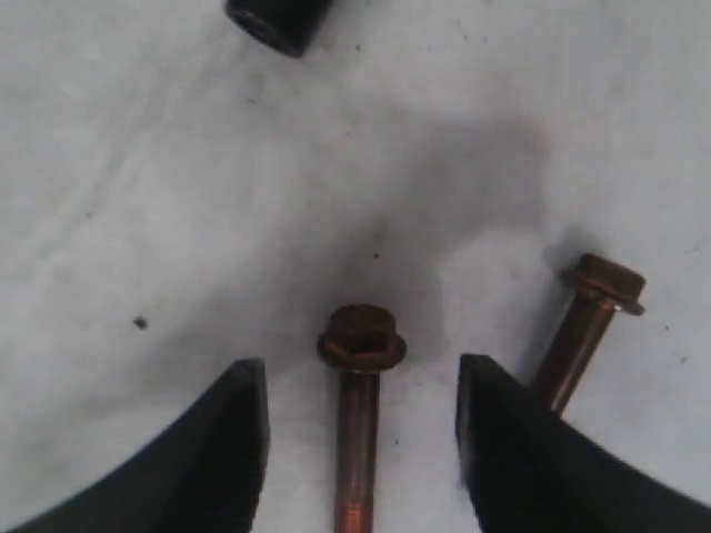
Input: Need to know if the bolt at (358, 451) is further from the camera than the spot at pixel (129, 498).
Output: Yes
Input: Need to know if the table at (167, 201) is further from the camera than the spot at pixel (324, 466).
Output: No
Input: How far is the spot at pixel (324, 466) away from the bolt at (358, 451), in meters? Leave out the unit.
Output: 0.014
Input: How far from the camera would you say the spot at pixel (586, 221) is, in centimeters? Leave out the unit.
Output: 13.8
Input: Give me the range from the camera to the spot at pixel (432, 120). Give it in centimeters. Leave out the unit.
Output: 12.2
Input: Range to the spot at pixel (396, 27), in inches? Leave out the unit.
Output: 4.5
